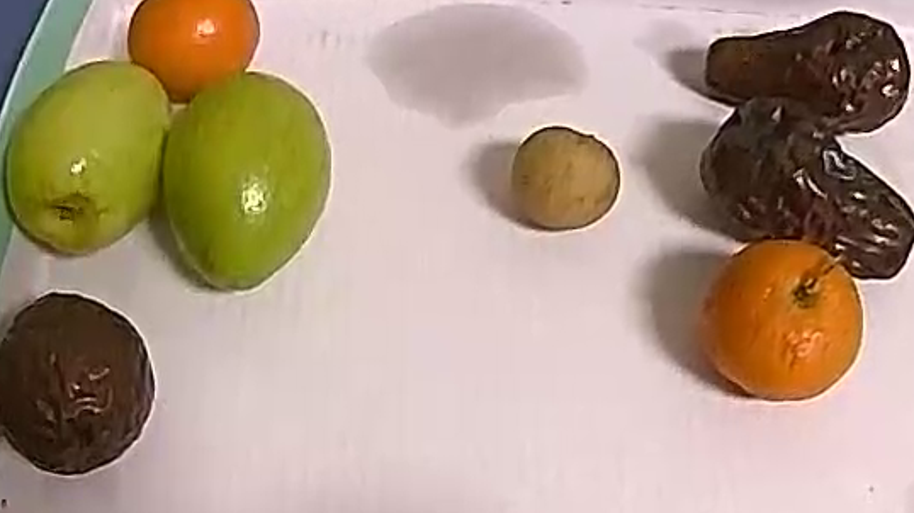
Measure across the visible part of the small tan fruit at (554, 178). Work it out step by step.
Actual size ≈ 2.5 cm
Edges: (510, 178), (619, 178)
Size in the image = 619 − 510 = 109 px
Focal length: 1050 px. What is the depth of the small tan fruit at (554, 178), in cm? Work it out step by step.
Depth = focal length × actual size / size in the image = 1050 × 2.5 / 109 = 24.1 cm
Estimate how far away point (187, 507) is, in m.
0.210
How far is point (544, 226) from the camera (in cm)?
24.1
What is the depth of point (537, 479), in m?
0.216
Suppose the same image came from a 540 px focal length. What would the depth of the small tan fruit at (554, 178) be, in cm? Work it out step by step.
Depth = focal length × actual size / size in the image = 540 × 2.5 / 109 = 12.4 cm
